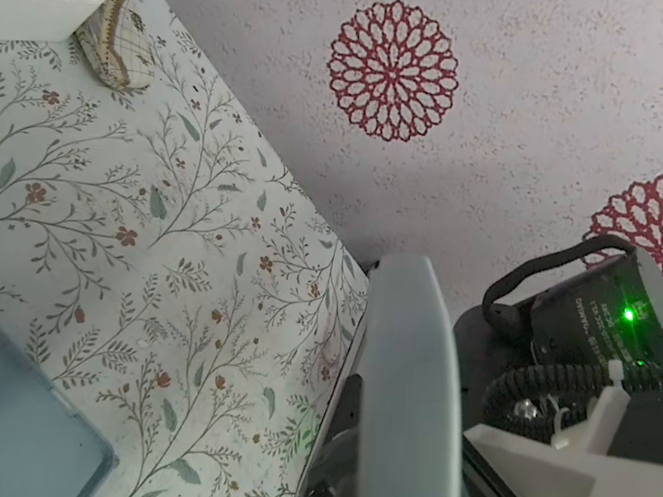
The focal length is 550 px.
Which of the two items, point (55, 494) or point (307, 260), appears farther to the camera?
point (307, 260)

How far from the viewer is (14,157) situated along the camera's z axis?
1.474ft

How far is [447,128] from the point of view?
2.322 feet

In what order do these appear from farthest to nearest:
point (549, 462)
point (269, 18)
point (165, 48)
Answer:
point (269, 18) → point (165, 48) → point (549, 462)

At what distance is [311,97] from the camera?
0.75 metres

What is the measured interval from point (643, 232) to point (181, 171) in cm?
57.7

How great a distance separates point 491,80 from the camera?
2.165ft

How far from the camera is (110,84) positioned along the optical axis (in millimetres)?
530

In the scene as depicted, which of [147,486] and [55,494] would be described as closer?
[55,494]

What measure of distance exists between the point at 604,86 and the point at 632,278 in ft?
1.60

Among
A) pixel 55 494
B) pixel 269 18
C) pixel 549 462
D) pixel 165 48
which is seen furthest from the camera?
pixel 269 18

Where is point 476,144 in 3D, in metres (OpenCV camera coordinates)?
(0.191, -0.130, 0.707)

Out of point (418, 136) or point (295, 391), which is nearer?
point (295, 391)

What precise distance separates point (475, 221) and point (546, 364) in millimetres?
532

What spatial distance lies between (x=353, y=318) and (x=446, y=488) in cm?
64.3

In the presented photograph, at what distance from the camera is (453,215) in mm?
766

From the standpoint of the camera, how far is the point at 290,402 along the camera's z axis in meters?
0.57

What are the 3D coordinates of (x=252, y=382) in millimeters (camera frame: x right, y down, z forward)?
(-70, 114, 543)

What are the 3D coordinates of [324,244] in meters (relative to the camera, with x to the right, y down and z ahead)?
(-0.007, -0.008, 0.720)

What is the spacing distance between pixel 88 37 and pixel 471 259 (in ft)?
1.76

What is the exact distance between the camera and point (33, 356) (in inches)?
16.03

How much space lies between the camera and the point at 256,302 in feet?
1.92

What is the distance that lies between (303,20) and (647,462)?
25.85 inches
